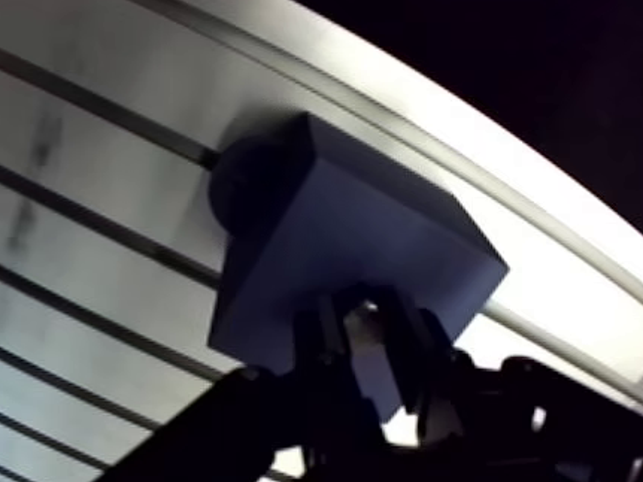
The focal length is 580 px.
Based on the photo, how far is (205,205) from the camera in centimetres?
24.2

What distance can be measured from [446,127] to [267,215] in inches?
3.55

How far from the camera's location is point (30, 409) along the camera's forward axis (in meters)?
0.285

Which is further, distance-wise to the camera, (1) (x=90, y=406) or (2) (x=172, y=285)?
(1) (x=90, y=406)

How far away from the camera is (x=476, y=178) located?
24.9 centimetres

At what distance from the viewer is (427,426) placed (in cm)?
14.0

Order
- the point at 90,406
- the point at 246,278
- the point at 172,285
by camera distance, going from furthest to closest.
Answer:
1. the point at 90,406
2. the point at 172,285
3. the point at 246,278

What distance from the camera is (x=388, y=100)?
228 mm

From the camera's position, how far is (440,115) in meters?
0.231

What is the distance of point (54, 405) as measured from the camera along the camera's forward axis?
0.284 m

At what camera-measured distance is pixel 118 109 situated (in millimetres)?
227

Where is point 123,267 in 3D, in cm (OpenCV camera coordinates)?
(-9.1, 1.2, 25.2)

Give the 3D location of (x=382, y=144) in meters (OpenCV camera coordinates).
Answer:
(0.026, -0.040, 0.235)

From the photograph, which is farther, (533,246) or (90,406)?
(90,406)

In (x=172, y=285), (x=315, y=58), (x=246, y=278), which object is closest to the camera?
(x=246, y=278)

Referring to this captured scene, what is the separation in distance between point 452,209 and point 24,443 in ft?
0.909

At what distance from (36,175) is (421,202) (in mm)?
165

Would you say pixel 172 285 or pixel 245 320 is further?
pixel 172 285

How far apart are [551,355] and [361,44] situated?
0.187 metres

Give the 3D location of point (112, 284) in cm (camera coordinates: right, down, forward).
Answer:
(-9.7, 2.0, 25.5)

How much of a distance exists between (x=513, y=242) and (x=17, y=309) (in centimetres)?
24.5

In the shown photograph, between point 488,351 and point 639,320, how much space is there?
0.092 m

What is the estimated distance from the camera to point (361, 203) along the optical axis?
17.1cm
